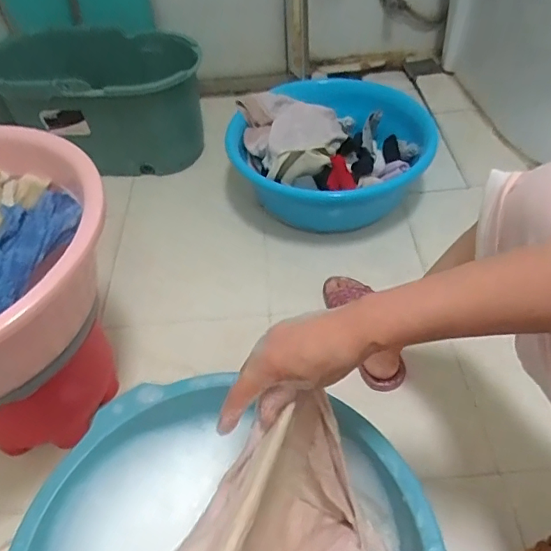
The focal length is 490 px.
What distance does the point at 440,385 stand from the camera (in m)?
0.707

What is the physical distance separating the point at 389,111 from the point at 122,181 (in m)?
0.600

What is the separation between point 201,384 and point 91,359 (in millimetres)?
246

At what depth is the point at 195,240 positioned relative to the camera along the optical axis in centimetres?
100.4

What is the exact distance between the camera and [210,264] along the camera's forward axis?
949 mm

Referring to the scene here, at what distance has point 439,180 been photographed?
1.094 metres

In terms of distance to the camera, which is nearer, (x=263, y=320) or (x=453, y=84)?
(x=263, y=320)

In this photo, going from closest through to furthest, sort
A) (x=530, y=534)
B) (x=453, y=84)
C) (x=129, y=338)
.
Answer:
(x=530, y=534)
(x=129, y=338)
(x=453, y=84)

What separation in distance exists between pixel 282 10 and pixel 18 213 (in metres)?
0.897

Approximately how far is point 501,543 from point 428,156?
0.659m

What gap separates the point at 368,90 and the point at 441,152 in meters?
0.228

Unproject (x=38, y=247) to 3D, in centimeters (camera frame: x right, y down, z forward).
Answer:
(-26.5, -3.1, 54.7)

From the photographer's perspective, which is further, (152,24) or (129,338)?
(152,24)

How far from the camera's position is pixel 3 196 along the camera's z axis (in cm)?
60.8

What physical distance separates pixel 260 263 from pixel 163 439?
1.443ft

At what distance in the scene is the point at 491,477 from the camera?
0.666 m

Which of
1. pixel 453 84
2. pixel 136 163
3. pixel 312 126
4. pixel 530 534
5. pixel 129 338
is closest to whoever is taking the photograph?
pixel 530 534

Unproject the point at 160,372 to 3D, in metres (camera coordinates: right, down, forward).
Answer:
(-0.199, 0.167, 0.848)

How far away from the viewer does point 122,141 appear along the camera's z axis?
109.0cm

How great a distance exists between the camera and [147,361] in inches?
33.44

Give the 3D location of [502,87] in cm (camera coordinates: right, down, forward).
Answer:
(60.4, -50.1, 128.5)

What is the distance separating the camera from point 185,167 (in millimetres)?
1194

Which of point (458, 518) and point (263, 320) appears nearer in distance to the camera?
point (458, 518)
